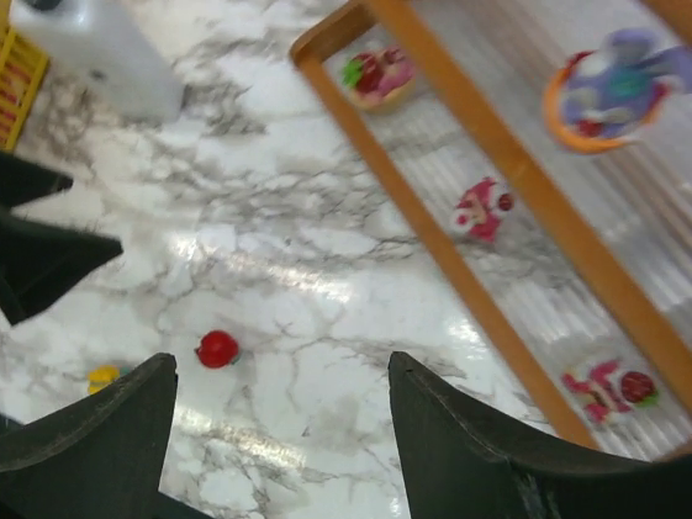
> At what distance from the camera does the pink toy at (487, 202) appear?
370 millimeters
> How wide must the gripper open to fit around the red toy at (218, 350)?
35 millimeters
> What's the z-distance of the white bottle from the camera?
385 millimeters
